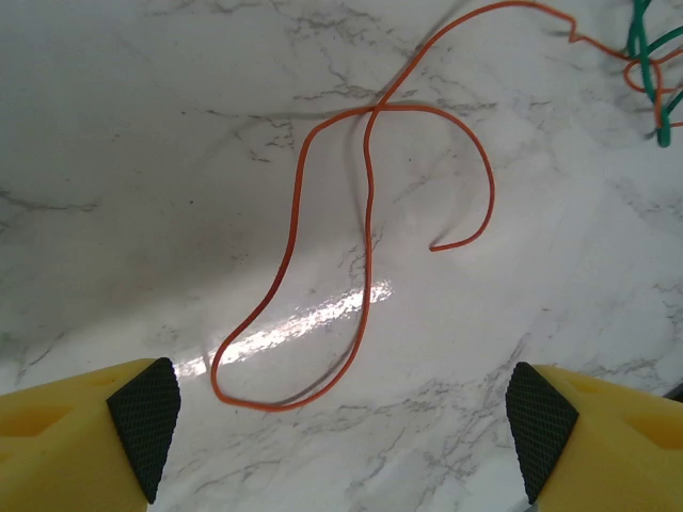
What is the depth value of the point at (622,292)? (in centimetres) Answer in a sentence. That's 23.1 cm.
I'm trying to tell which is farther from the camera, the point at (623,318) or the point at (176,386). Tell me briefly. Probably the point at (623,318).
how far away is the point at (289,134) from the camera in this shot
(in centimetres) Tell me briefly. Depth: 13.4 cm.
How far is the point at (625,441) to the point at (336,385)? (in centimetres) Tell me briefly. roughly 11.0 cm
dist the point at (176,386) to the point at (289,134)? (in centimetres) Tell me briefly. 8.2 cm
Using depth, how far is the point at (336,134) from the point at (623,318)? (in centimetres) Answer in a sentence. It's about 20.4 cm.
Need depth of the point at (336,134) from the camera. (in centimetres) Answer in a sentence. The point at (336,134) sits about 14.1 cm away.
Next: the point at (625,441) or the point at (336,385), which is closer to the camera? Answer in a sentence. The point at (625,441) is closer to the camera.
